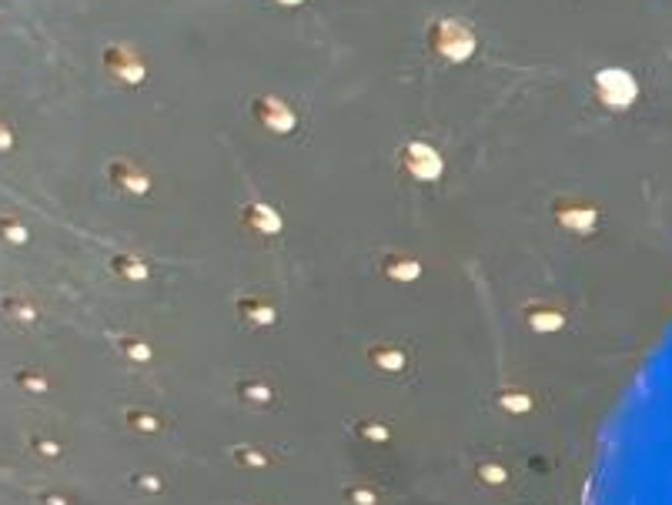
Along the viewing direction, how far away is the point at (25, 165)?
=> 0.165 m
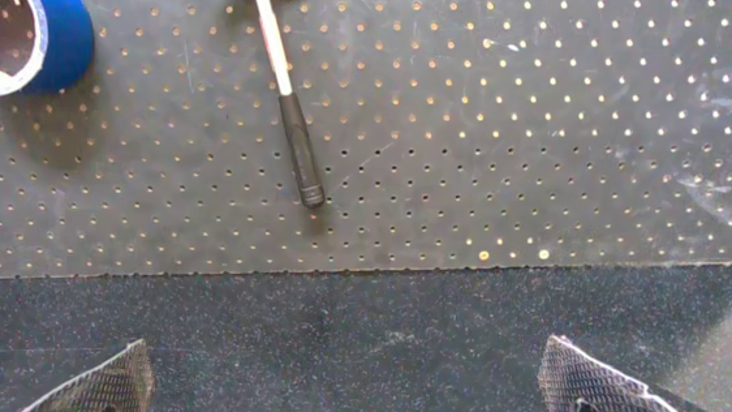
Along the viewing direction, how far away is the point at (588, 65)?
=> 0.313 m
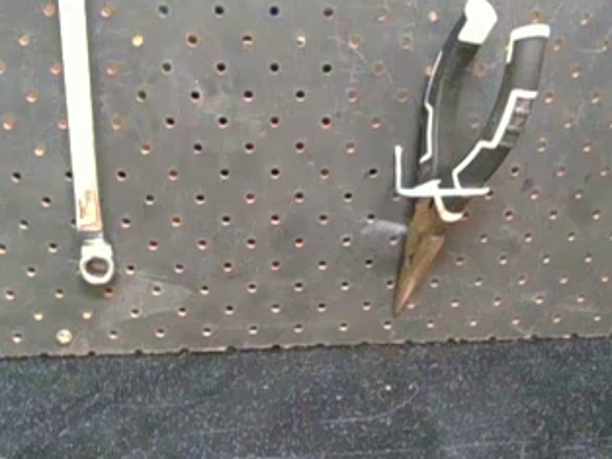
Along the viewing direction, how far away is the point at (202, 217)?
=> 0.336 m
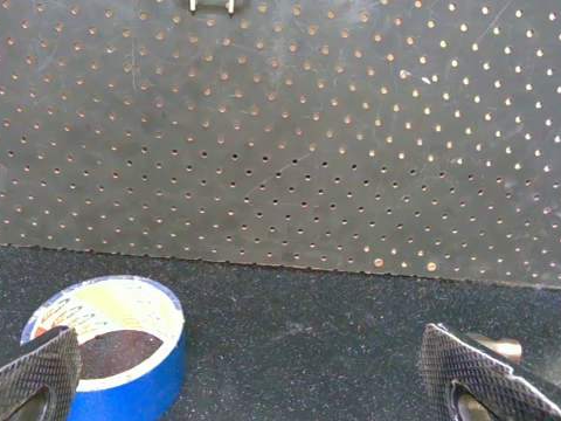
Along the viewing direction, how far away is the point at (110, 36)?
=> 0.287 m
